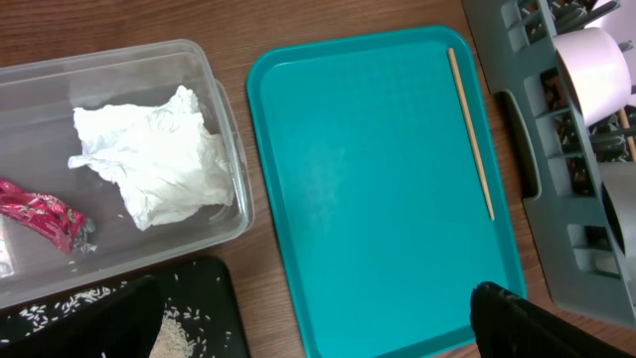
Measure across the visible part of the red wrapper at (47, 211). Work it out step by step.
Actual size ~ 3.8 cm
Edge pixels: (36, 231), (56, 197)
Size in the image = sqrt((56 - 36)**2 + (231 - 197)**2) = 39 px
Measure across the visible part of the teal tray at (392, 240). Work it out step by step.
Actual size ~ 30.5 cm
Edge pixels: (275, 219), (498, 170)
Size in the image = sqrt((498 - 275)**2 + (219 - 170)**2) = 228 px
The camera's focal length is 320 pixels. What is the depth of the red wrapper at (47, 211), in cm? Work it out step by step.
Distance from the camera = focal length * actual size / size in the image = 320 * 3.8 / 39 = 31.2 cm
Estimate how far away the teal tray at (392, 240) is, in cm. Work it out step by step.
Distance from the camera = focal length * actual size / size in the image = 320 * 30.5 / 228 = 42.8 cm
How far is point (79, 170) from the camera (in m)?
0.36
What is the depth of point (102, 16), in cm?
37.4
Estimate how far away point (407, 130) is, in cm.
42.7
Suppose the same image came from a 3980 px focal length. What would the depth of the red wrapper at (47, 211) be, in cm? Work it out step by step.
Distance from the camera = focal length * actual size / size in the image = 3980 * 3.8 / 39 = 387.8 cm
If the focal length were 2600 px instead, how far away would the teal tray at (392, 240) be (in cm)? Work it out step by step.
Distance from the camera = focal length * actual size / size in the image = 2600 * 30.5 / 228 = 347.8 cm
